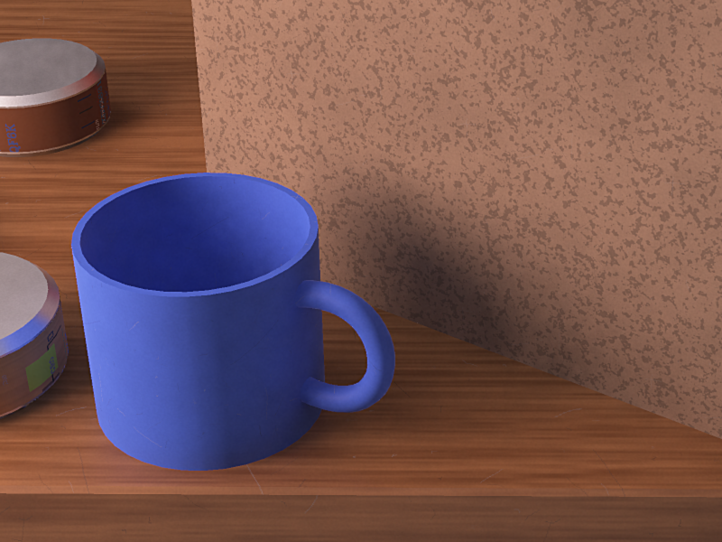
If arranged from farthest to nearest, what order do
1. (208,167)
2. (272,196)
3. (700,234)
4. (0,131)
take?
1. (0,131)
2. (208,167)
3. (272,196)
4. (700,234)

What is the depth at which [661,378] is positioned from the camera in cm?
53.0

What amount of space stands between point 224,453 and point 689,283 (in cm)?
18.0

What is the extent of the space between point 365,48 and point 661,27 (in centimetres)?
12.8

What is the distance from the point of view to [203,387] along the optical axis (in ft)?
1.628

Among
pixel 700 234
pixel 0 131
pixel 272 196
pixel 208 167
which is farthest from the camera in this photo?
pixel 0 131

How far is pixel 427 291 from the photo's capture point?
58.4cm

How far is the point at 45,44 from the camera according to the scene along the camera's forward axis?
774mm

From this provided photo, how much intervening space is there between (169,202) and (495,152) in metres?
0.130

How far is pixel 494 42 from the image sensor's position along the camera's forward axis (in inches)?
19.96

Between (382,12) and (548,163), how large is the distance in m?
0.086

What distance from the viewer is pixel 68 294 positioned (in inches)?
24.45

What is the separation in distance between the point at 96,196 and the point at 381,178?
7.45 inches

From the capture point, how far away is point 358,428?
535mm

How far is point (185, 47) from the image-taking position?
0.857 m

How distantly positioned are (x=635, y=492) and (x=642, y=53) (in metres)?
0.156

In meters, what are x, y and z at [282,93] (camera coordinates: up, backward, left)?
(0.074, -0.583, 0.033)

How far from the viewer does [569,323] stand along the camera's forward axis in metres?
0.545

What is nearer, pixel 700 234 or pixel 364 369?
pixel 700 234

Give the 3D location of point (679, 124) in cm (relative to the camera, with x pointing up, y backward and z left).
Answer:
(5.0, -47.6, -10.8)

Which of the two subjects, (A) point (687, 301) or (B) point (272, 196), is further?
(B) point (272, 196)

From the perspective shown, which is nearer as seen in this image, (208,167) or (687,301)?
(687,301)

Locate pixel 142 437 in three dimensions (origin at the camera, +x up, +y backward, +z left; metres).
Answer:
(-0.061, -0.515, 0.081)
